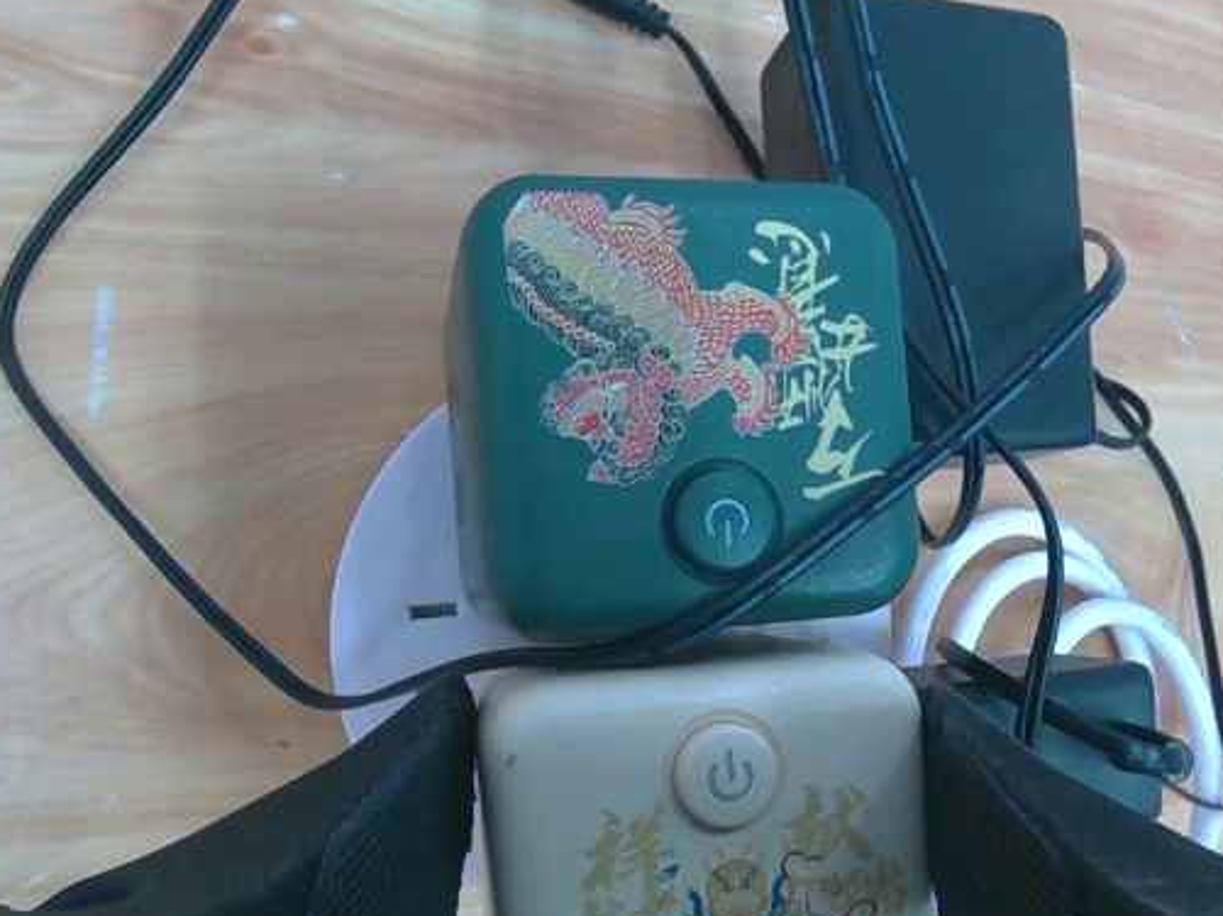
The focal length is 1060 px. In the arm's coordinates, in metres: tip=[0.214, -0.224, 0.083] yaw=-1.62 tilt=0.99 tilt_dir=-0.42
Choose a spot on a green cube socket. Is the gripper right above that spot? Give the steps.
Green cube socket: at (674, 308)
Where the gripper would land: (706, 701)
Gap right in the picture ≈ -0.015 m
Gap up in the picture ≈ 0.049 m
Picture right, in the arm's axes = (cos(yaw), sin(yaw)) = (cos(-1.62), sin(-1.62)) = (-0.049, -0.999)
Picture up, in the arm's axes = (-sin(yaw), cos(yaw)) = (0.999, -0.049)
Move = gap right × picture right + gap up × picture up = -0.015 × (-0.049, -0.999) + 0.049 × (0.999, -0.049) = (0.050, 0.013) m
Goal = tip + move = (0.214, -0.224) + (0.050, 0.013) = (0.264, -0.211) m
Distance to move = √(0.050² + 0.013²) = 0.052 m
Lined up (within 0.02 m)? 0.052 ≥ 0.02, so no
